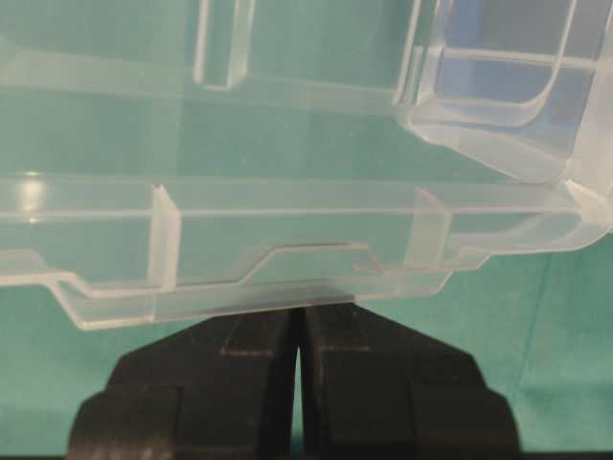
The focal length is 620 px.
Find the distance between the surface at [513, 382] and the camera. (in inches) 16.5 inches
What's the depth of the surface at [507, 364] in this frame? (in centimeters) 41.2 centimeters
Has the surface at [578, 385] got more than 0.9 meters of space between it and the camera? no
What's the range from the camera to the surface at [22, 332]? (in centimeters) 32.1 centimeters
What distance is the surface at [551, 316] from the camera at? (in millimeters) 409 millimeters
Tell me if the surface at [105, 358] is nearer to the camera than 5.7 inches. no
